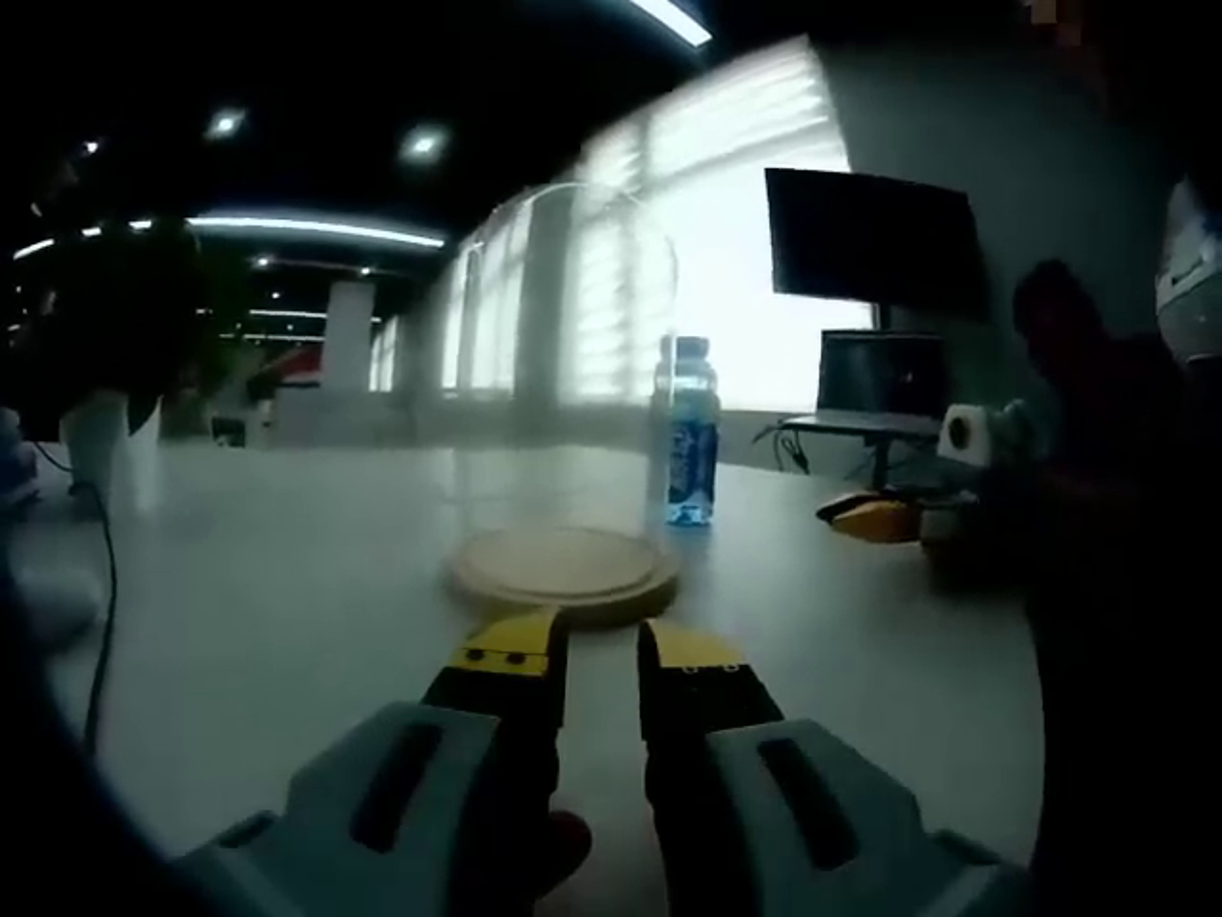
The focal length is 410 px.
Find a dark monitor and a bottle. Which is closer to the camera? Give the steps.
Dark monitor: pixel (871, 371), depth ≈ 94.6 cm
Bottle: pixel (694, 392), depth ≈ 44.1 cm
Comparison: 44.1 < 94.6
Closer to the camera: bottle
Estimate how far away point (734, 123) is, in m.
1.386
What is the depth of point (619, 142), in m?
1.948
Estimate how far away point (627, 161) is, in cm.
190.4
